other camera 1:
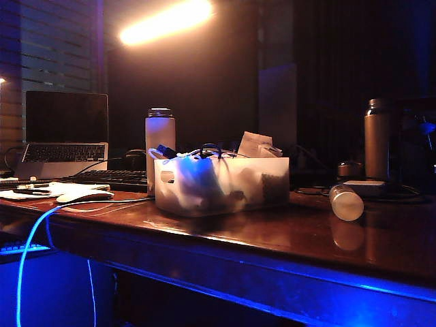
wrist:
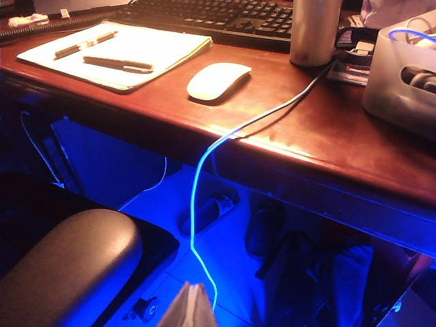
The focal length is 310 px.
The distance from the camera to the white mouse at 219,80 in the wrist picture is 16.9 inches.
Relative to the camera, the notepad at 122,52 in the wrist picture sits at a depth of 21.6 inches.
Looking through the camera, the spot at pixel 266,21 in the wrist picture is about 22.7 inches away.
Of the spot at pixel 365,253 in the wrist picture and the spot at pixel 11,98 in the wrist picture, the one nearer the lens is the spot at pixel 11,98 in the wrist picture.
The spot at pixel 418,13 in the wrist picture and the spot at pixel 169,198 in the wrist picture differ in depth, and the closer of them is the spot at pixel 418,13 in the wrist picture.
